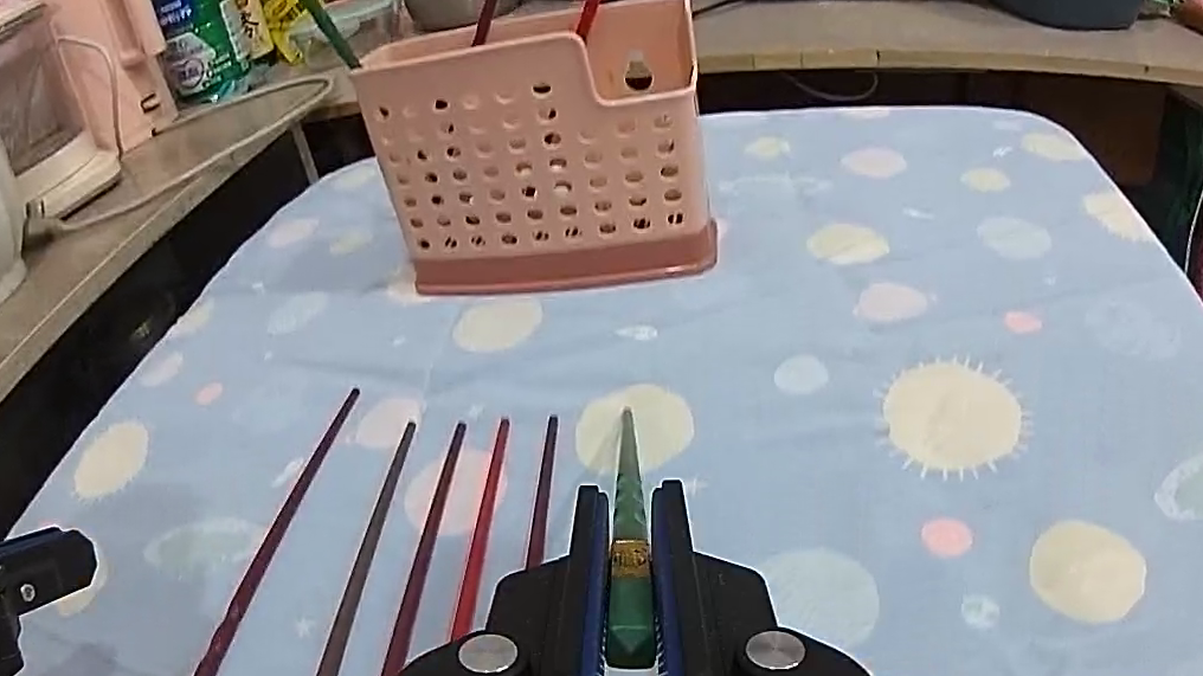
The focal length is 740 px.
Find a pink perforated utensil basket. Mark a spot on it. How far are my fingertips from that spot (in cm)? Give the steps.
Where the fingertips would meet: at (638, 531), depth ≈ 12.9 cm
Pink perforated utensil basket: at (532, 172), depth ≈ 38.4 cm
Forward = object depth − fingertip depth = 38.4 − 12.9 = 25.5 cm
Right of the fingertips ≈ -5.5 cm
Down from the fingertips ≈ -12.0 cm
Straight-line distance = √(forward² + right² + down²) = √(25.5² + (-5.5)² + (-12.0)²) = 28.7 cm
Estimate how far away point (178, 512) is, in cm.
31.7
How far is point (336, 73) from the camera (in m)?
0.833
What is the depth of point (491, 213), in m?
0.403
